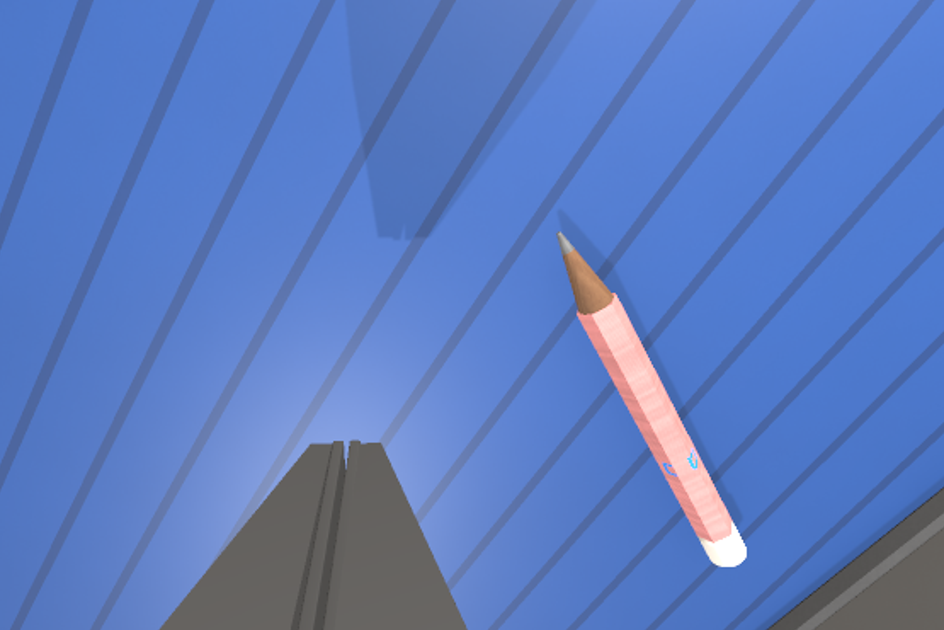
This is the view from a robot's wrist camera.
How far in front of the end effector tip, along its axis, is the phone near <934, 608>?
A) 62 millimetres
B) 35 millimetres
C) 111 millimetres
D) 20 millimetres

B) 35 millimetres

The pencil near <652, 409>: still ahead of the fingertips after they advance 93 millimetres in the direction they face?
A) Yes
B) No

B) No

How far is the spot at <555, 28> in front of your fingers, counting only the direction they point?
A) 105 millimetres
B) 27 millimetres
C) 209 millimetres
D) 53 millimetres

D) 53 millimetres

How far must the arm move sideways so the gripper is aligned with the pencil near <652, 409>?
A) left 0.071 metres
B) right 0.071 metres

B) right 0.071 metres

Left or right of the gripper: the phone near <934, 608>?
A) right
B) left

A) right

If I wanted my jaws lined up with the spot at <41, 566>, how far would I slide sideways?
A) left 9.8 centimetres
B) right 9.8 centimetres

A) left 9.8 centimetres

